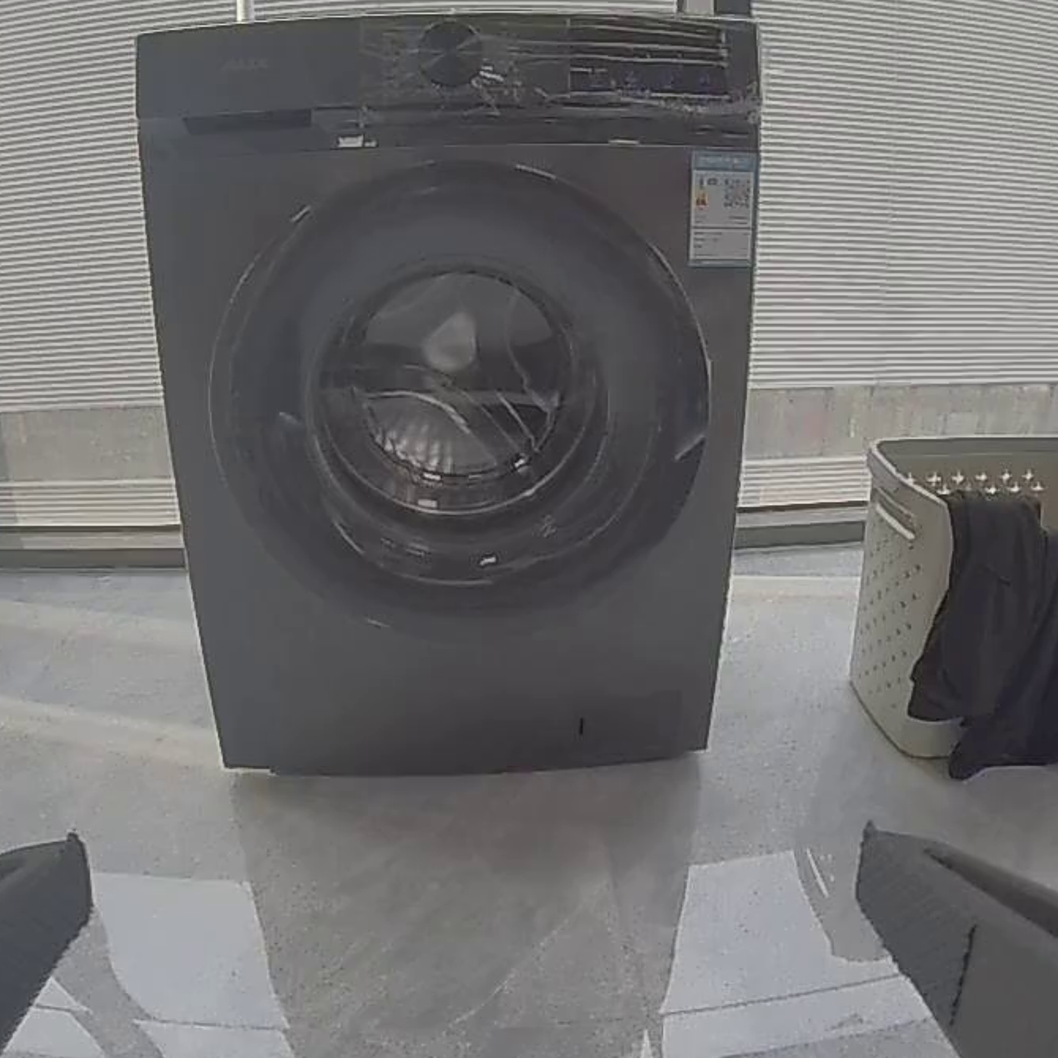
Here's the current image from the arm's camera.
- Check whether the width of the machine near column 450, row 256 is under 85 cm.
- yes
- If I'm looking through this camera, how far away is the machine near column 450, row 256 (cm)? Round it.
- 75 cm
